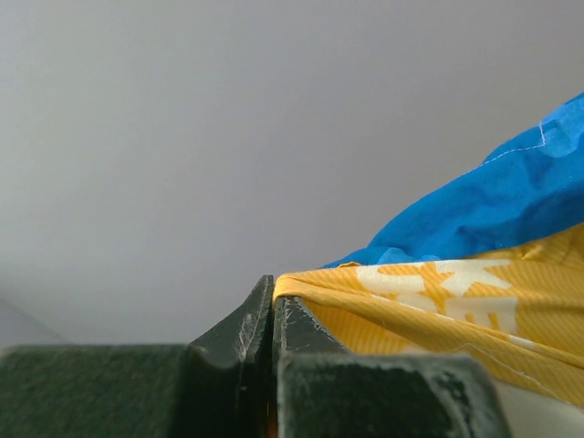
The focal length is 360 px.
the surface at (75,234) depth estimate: 22 in
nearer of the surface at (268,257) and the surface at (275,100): the surface at (275,100)
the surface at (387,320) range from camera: 5 in
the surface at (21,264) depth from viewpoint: 22 in
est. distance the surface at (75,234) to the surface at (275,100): 14 in
